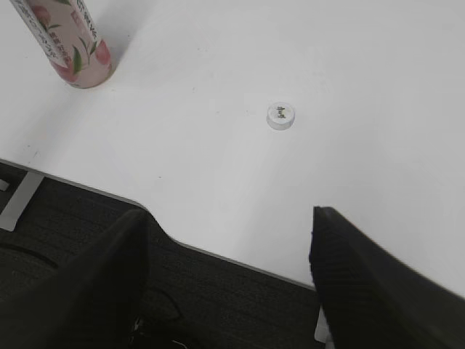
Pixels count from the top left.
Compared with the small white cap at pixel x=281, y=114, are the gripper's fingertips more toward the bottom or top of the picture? Bottom
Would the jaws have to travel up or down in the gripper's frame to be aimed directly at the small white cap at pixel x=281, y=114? Down
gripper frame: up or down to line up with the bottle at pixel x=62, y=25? Up
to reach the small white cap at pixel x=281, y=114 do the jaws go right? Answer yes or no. Yes
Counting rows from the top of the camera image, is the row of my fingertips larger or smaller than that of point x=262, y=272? Smaller
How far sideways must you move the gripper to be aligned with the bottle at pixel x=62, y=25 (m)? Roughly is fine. Left by 0.16 meters
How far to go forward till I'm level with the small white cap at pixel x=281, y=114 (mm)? 269 millimeters
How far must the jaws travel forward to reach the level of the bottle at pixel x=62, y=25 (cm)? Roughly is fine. 27 centimeters
